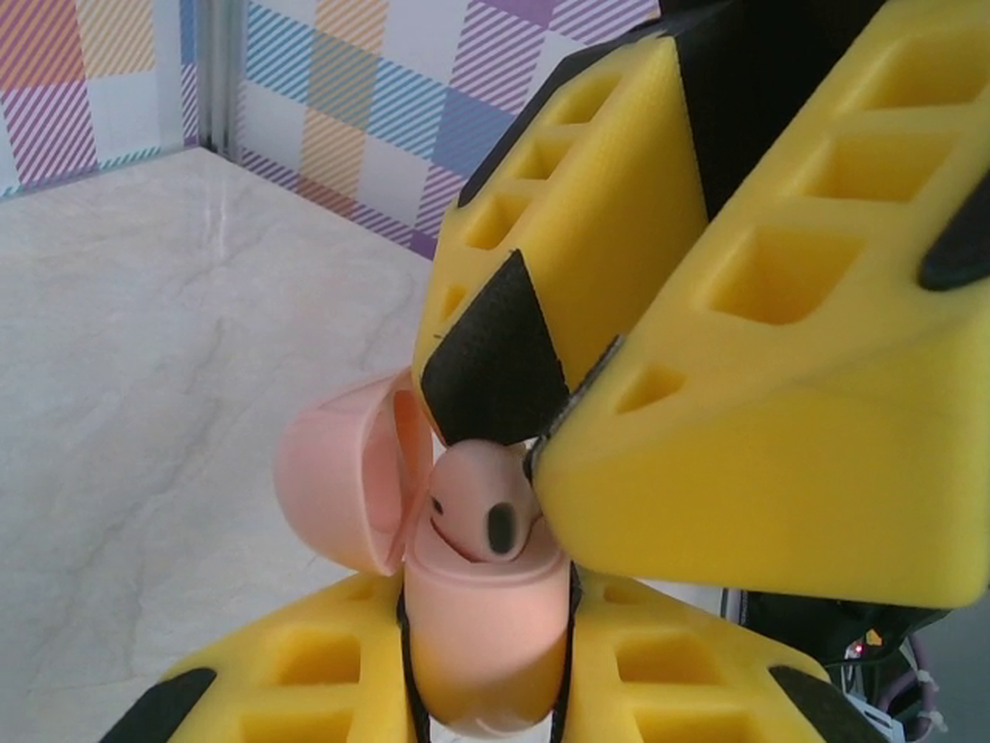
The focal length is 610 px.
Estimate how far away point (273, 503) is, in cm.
39.7
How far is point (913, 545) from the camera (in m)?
0.05
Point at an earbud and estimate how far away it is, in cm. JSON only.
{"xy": [483, 503], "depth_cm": 6.5}
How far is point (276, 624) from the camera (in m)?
0.07
